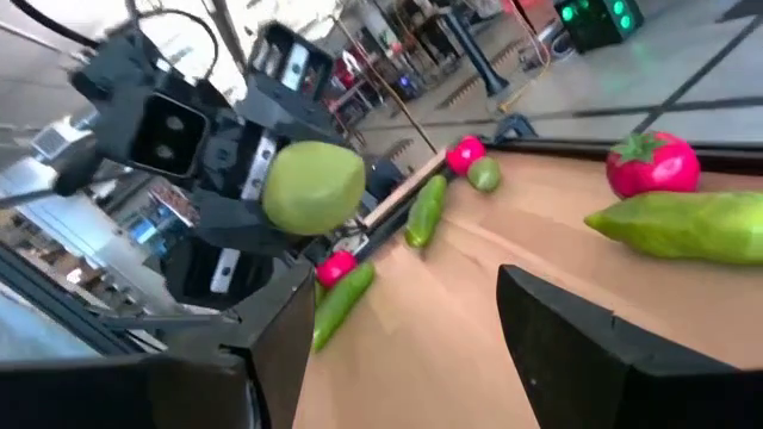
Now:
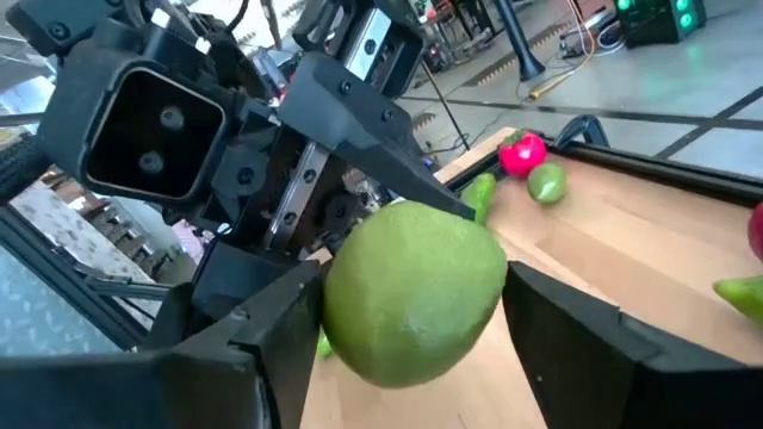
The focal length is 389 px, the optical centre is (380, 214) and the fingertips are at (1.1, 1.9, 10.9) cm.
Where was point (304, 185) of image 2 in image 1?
[263, 160]
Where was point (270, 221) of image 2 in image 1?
[242, 189]
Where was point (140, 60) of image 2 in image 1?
[154, 88]
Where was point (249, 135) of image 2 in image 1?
[224, 131]
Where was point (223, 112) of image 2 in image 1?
[206, 118]
